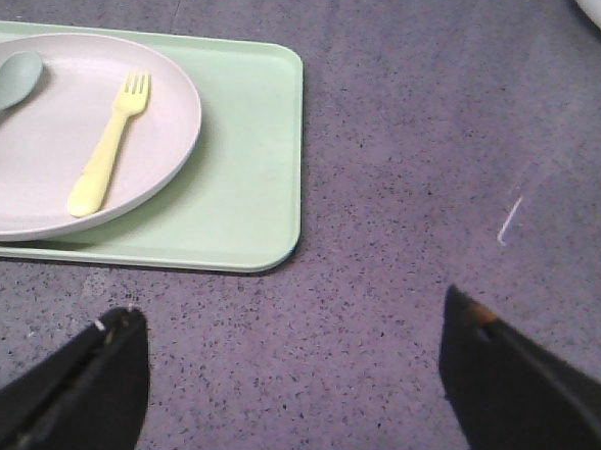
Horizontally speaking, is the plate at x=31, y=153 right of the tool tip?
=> no
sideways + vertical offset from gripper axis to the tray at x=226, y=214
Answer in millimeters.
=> Move 43 mm left and 62 mm down.
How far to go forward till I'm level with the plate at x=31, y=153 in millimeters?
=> 269 mm more.
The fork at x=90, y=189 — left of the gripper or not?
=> yes
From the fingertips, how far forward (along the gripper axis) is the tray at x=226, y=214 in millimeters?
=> 231 mm more.
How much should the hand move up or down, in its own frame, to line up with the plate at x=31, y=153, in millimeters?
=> Go 28 mm down.
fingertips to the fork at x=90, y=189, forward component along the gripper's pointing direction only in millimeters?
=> About 236 mm, forward only.
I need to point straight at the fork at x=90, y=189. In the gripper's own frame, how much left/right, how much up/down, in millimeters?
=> Shift 138 mm left and 45 mm down.
